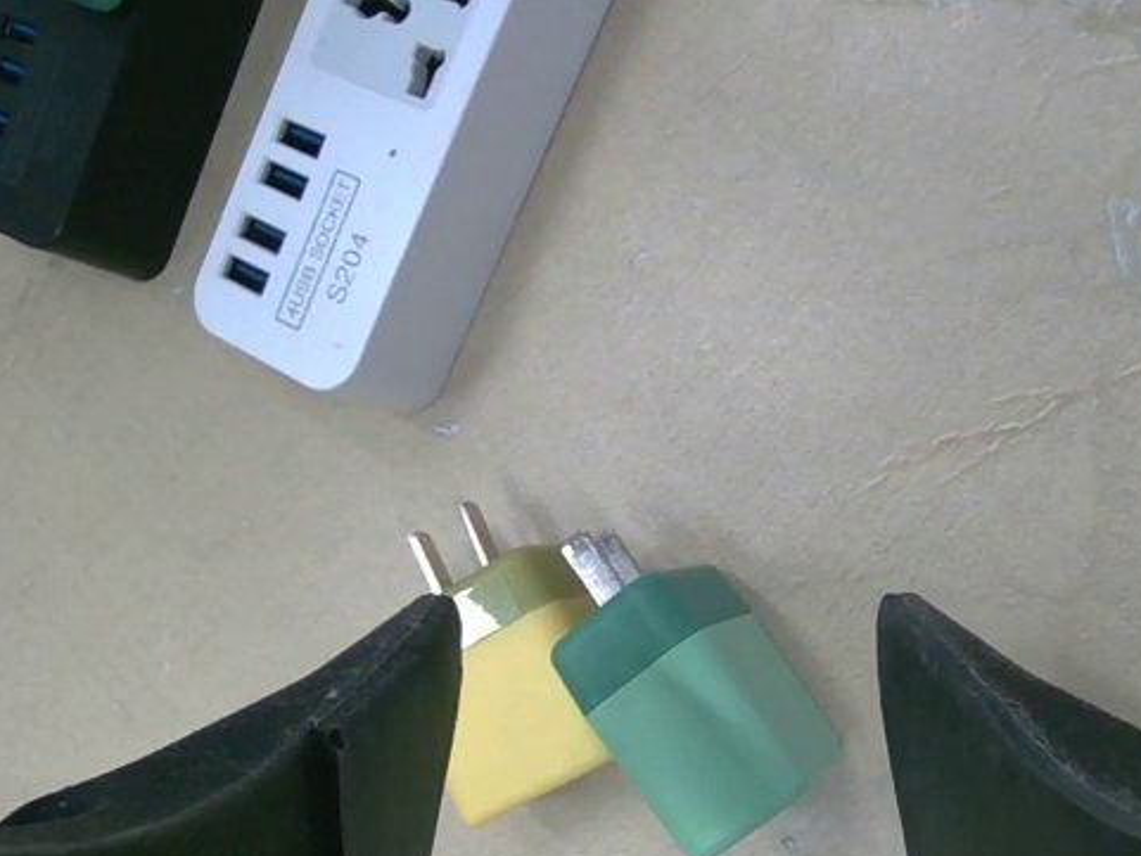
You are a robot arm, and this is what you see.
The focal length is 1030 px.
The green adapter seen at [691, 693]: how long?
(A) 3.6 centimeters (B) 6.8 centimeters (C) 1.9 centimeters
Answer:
B
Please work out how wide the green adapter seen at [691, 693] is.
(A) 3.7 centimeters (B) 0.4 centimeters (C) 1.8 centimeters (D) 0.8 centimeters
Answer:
A
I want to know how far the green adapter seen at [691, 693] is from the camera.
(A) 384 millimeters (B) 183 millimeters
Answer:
B
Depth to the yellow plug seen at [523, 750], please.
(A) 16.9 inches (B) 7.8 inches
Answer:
B
